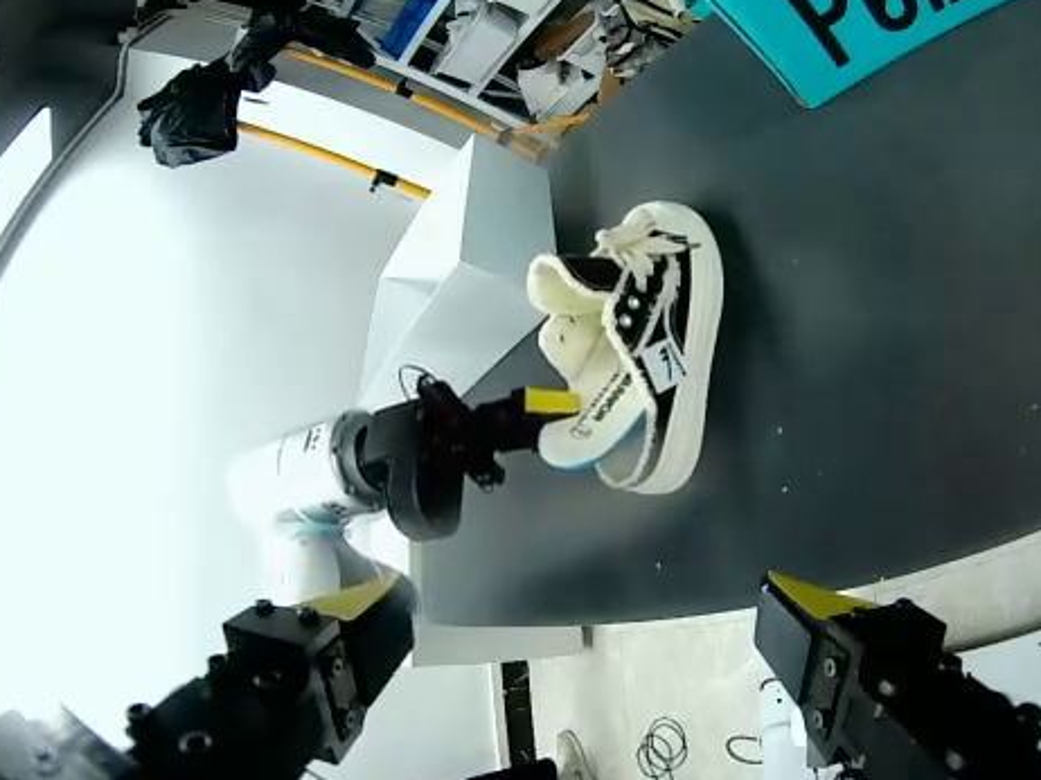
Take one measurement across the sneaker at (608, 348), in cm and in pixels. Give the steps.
Physical size: about 13.8 cm
Edge pixels: (541, 348), (713, 348)
Size in pixels = 713 - 541 = 172 px
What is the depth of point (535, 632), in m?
1.301
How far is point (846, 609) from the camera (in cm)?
7.5
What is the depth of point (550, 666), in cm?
152.9
